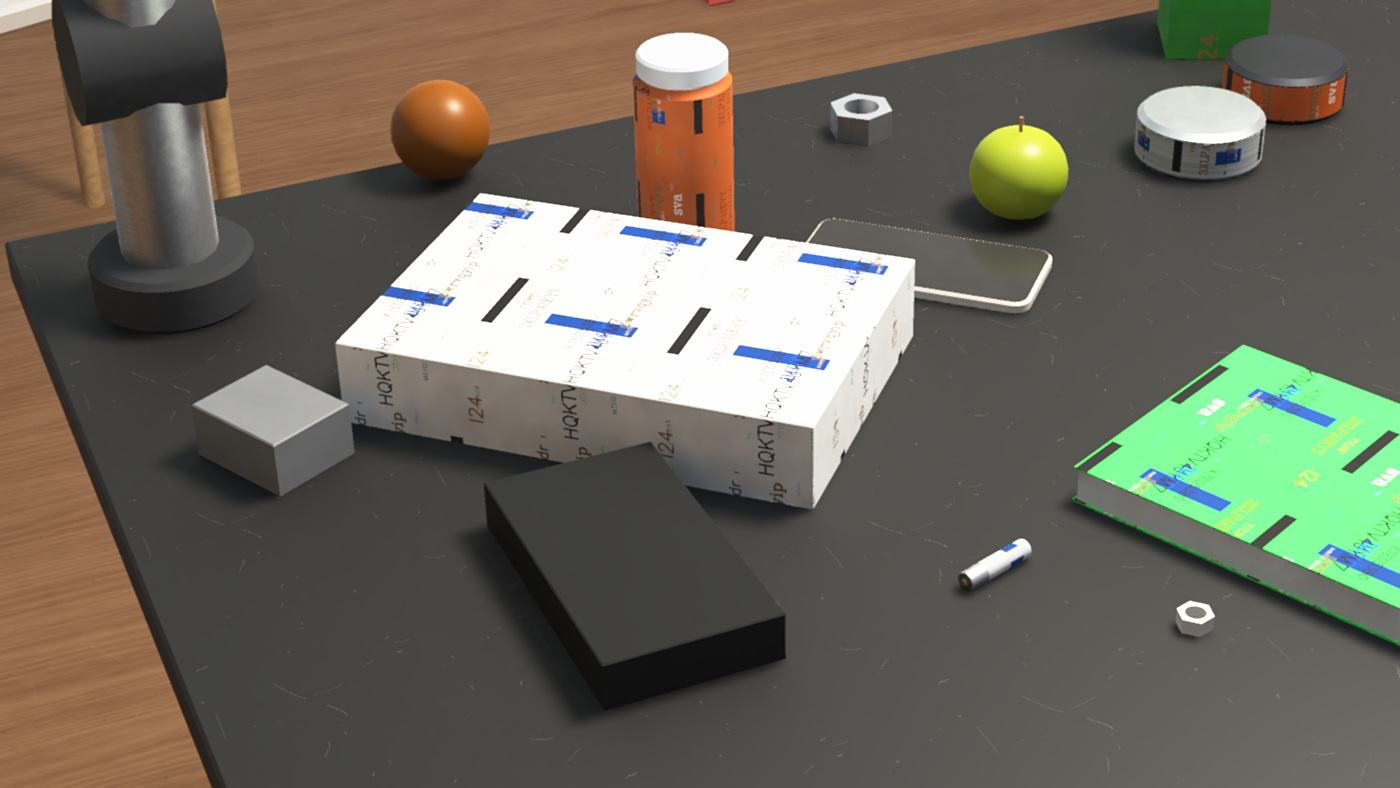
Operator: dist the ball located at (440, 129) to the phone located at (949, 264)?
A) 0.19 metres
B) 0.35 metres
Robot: B
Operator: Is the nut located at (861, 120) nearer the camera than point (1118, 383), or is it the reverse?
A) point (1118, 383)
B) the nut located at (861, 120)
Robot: A
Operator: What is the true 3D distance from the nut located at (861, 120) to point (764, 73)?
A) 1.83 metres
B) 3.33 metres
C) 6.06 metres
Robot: A
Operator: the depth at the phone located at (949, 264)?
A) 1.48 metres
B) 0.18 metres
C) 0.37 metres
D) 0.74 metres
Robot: A
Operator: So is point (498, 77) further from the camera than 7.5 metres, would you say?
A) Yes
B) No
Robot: B
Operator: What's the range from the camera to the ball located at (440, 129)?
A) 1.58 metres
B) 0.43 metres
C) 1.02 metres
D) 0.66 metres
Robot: A
